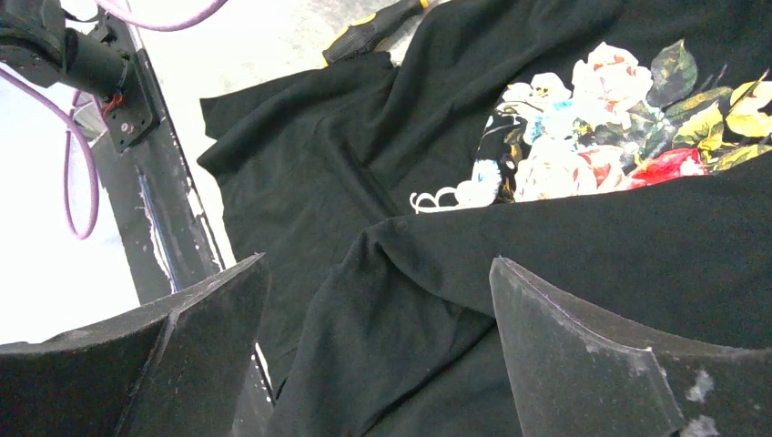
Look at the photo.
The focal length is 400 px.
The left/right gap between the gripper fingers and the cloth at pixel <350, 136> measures 32 millimetres left.
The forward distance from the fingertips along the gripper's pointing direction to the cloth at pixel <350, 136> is 188 millimetres.
